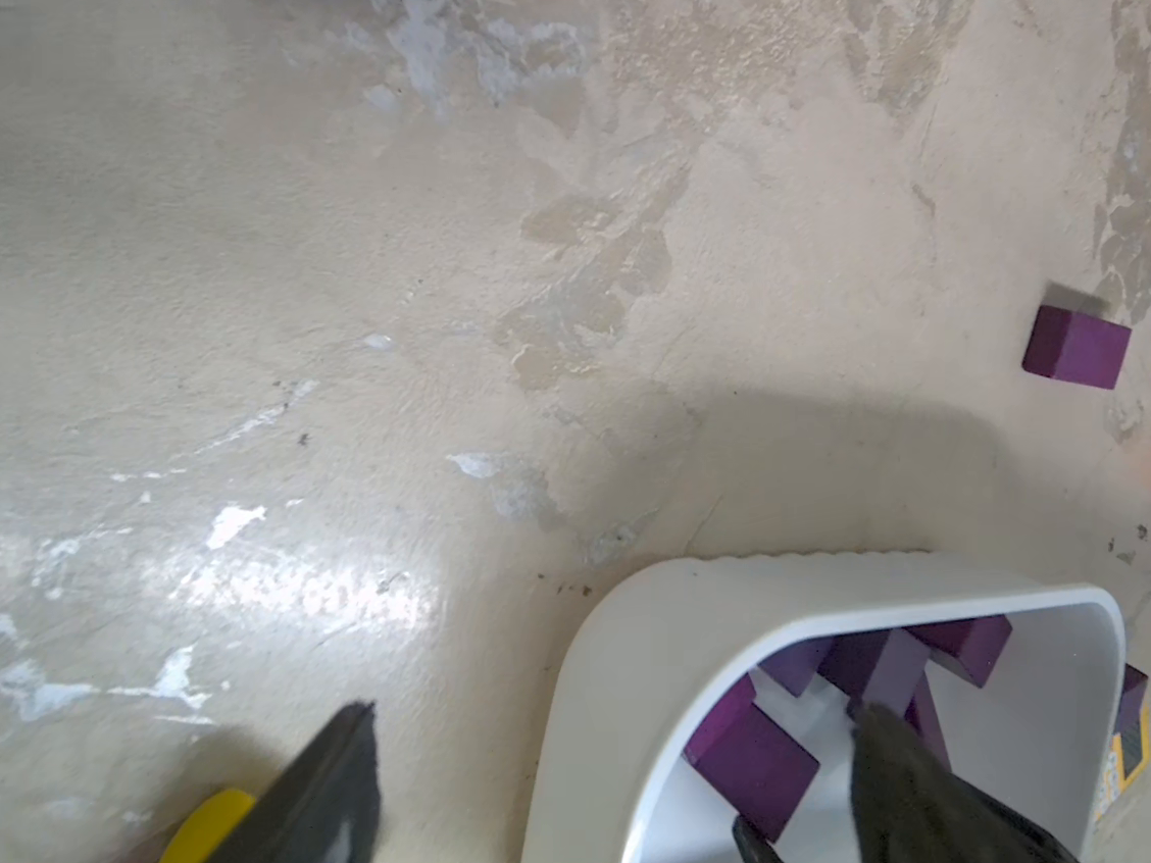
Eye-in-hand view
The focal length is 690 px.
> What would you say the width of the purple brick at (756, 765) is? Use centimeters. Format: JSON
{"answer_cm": 3.4}
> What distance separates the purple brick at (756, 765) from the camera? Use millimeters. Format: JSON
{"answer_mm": 237}
